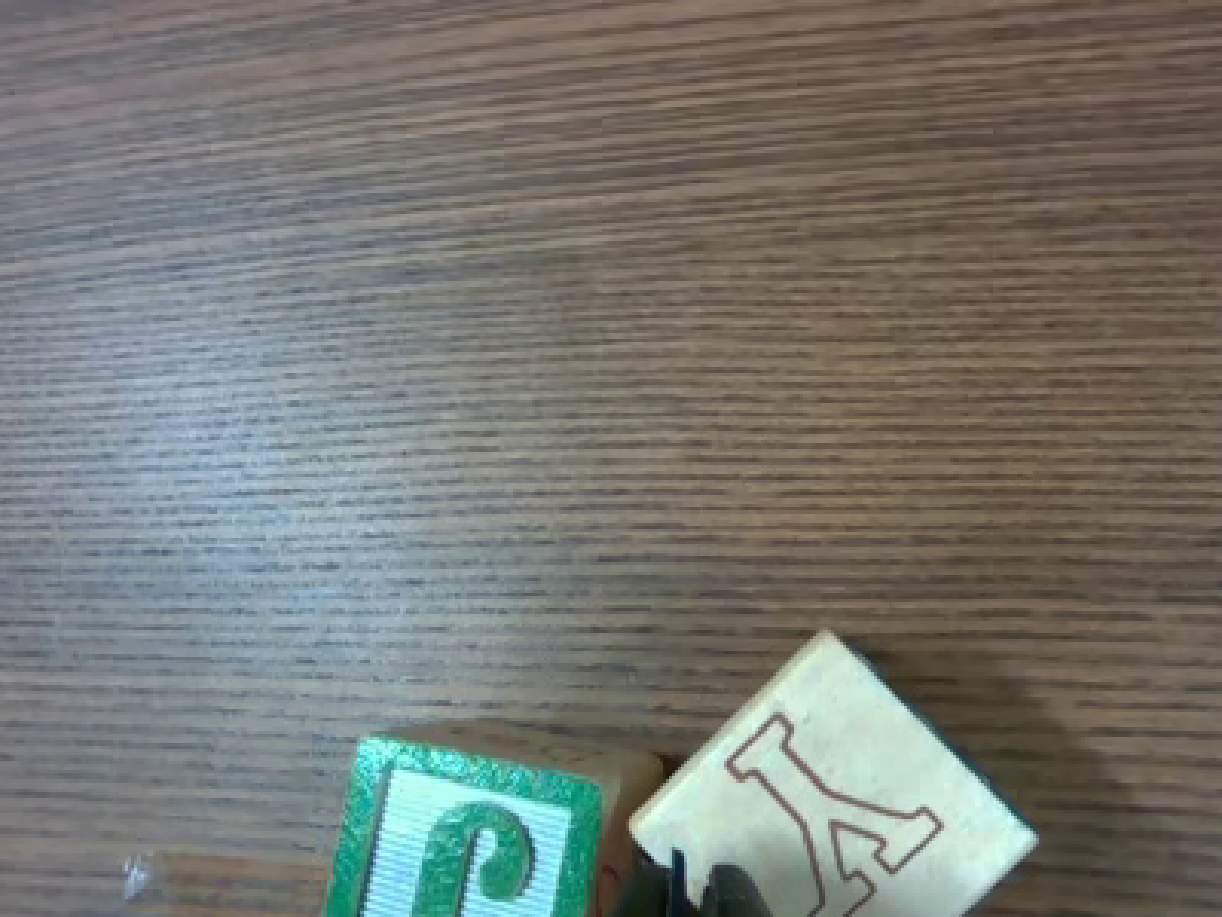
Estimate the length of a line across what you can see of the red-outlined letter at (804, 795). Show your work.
Physical size ≈ 1.7 cm
Opposite edges: (749, 737), (864, 859)
Apparent size = √((864 − 749)² + (859 − 737)²) = 168 px
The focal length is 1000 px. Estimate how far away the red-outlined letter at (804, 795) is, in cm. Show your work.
Distance = focal length × physical size / apparent size = 1000 × 1.7 / 168 = 10.1 cm
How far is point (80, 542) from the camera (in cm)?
15.7
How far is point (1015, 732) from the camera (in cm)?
12.6
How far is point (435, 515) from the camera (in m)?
0.145
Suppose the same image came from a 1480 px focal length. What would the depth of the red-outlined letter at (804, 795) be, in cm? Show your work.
Distance = focal length × physical size / apparent size = 1480 × 1.7 / 168 = 15.0 cm
